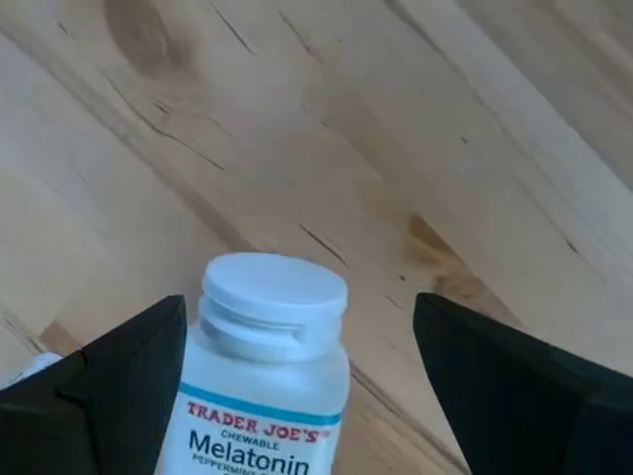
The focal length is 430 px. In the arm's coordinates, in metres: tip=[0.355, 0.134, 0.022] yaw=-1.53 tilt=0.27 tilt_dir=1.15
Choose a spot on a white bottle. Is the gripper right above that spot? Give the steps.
White bottle: pixel (261, 400)
Where the gripper would land: (308, 311)
Gap right in the picture ≈ -0.009 m
Gap up in the picture ≈ -0.020 m
Picture right, in the arm's axes = (cos(yaw), sin(yaw)) = (cos(-1.53), sin(-1.53)) = (0.041, -0.999)
Picture up, in the arm's axes = (-sin(yaw), cos(yaw)) = (0.999, 0.041)
Move = gap right × picture right + gap up × picture up = -0.009 × (0.041, -0.999) + (-0.020) × (0.999, 0.041) = (-0.020, 0.008) m
New position = tip + move = (0.355, 0.134) + (-0.020, 0.008) = (0.335, 0.142) m
Distance to move = √((-0.020)² + 0.008²) = 0.022 m
Lined up (within 0.02 m)? 0.022 ≥ 0.02, so no
